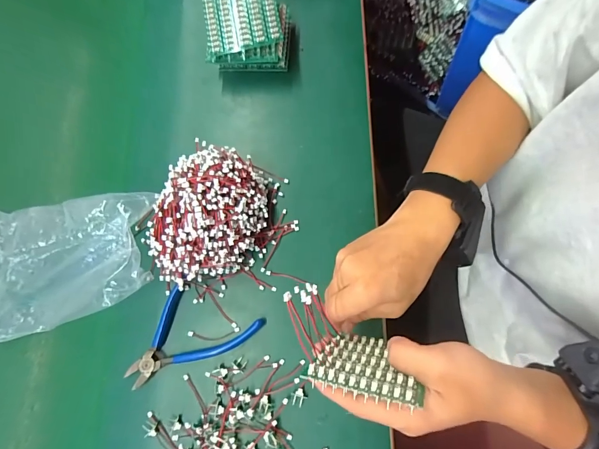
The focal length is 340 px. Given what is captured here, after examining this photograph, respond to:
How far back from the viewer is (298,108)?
426 millimetres

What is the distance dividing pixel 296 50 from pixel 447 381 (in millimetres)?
407

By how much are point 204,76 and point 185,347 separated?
1.095 feet

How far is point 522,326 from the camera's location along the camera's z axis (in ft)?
1.393

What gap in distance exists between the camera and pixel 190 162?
360mm

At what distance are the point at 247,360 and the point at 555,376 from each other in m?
0.283

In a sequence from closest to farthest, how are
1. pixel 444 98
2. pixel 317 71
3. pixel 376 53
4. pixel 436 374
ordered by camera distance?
pixel 436 374 → pixel 317 71 → pixel 444 98 → pixel 376 53

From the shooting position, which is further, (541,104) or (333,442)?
(333,442)

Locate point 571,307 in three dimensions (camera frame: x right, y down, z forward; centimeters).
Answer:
(25.6, 7.8, 30.5)

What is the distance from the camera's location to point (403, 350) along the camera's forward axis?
245mm

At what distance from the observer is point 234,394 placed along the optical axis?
1.176ft

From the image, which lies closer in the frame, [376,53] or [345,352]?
[345,352]

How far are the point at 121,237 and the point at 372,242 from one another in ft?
0.803

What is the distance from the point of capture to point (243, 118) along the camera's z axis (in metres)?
0.422

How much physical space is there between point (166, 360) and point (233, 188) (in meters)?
0.195

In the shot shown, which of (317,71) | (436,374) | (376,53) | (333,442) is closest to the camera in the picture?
(436,374)

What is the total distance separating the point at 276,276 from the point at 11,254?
0.262 m

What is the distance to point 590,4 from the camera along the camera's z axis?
0.770 feet

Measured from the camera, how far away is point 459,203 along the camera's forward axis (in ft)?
0.952

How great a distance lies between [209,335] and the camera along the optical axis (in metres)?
0.377

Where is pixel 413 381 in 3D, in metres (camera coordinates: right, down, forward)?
(0.079, 0.108, 0.233)

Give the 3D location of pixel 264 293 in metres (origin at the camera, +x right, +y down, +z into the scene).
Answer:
(-0.038, 0.075, 0.379)

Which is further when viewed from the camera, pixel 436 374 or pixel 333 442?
pixel 333 442
